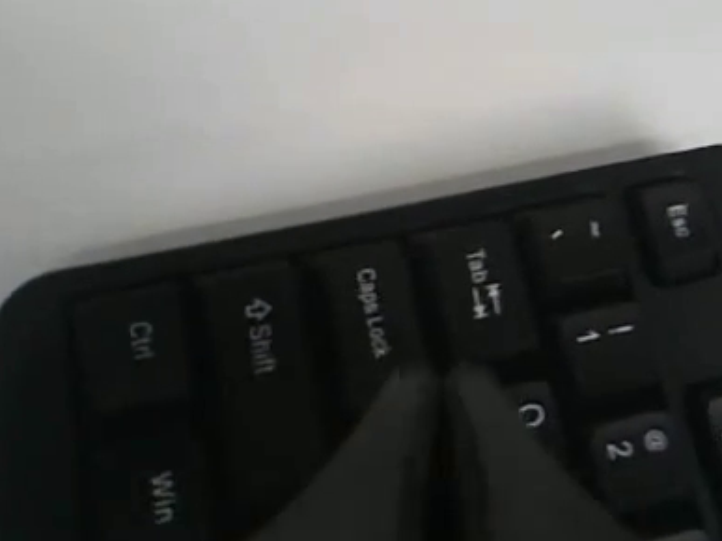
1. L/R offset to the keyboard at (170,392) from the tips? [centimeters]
Left: 4.2 centimeters.
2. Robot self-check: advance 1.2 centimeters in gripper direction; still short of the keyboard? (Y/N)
Y.
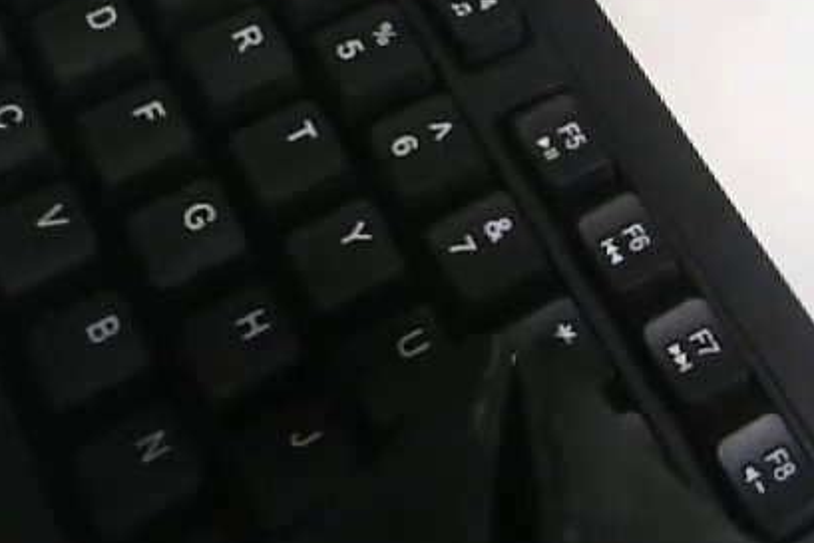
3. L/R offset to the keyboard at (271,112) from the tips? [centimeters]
Left: 3.7 centimeters.
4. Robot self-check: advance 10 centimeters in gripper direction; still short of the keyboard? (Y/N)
N.
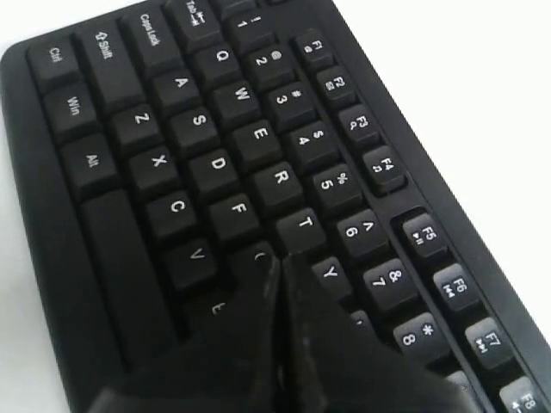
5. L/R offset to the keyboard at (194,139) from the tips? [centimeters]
Left: 3.1 centimeters.
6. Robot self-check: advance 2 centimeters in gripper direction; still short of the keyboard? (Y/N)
Y.
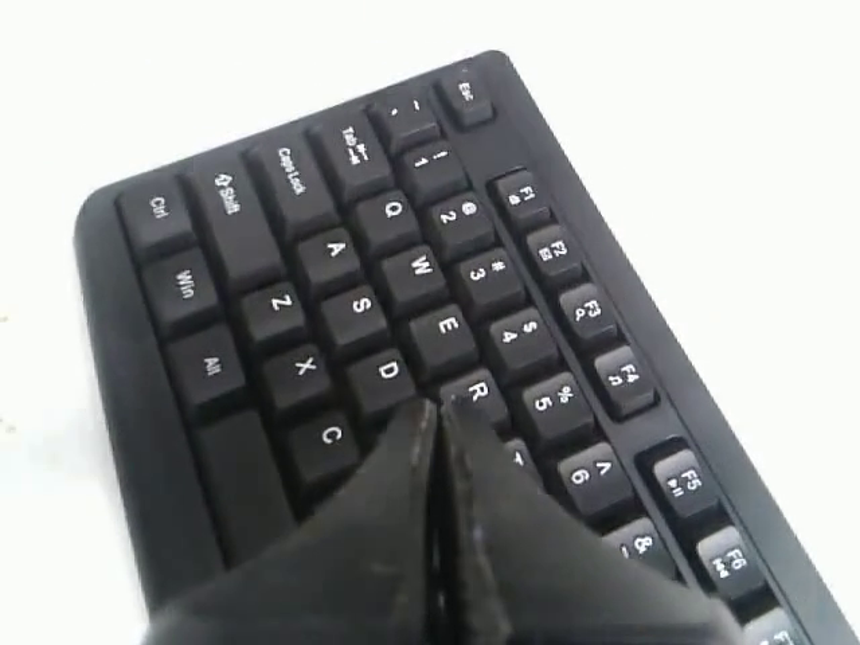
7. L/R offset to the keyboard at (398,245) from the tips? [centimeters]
Left: 0.9 centimeters.
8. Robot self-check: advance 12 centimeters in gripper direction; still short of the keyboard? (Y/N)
N.
